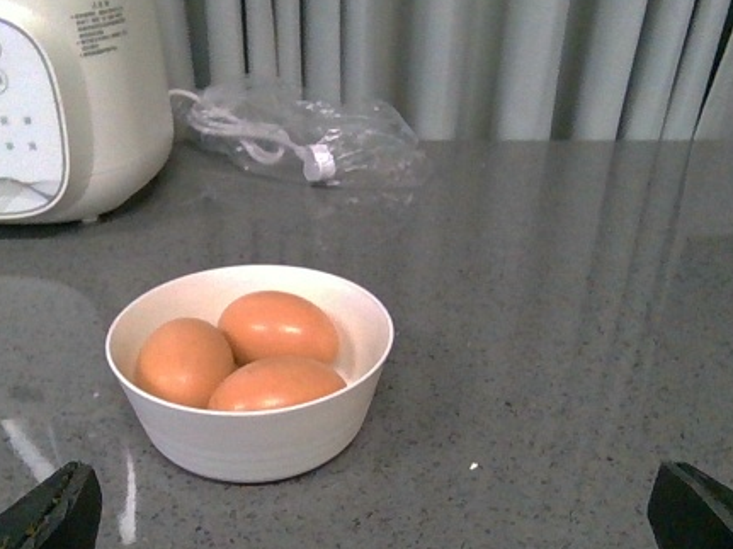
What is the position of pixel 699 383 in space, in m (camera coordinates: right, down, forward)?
(0.159, 0.053, 0.335)

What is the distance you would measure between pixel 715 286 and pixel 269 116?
390 millimetres

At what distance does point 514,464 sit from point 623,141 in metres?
0.543

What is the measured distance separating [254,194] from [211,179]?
5.9 centimetres

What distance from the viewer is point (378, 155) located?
586mm

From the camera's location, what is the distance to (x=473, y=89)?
73.6cm

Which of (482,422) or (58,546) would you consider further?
(482,422)

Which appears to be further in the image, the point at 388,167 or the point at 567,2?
the point at 567,2

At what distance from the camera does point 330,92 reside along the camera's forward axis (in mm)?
708

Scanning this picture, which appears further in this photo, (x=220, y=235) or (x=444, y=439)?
(x=220, y=235)

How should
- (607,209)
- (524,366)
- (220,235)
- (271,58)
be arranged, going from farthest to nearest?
1. (271,58)
2. (607,209)
3. (220,235)
4. (524,366)

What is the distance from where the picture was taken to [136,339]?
0.283 meters

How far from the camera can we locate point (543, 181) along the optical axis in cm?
61.7

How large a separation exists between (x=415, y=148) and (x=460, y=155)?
10.0 cm

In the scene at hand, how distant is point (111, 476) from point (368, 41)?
53.4 cm

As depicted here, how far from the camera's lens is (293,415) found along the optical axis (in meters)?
0.231

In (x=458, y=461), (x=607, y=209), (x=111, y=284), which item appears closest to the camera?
(x=458, y=461)

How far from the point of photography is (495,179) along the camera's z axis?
616 millimetres

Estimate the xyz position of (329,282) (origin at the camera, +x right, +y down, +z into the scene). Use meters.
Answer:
(-0.018, 0.004, 0.318)

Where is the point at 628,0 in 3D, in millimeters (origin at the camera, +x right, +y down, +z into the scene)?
(248, -260, 689)

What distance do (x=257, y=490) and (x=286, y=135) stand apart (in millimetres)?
407

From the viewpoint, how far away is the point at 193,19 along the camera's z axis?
2.216 ft

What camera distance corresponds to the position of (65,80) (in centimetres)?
41.6
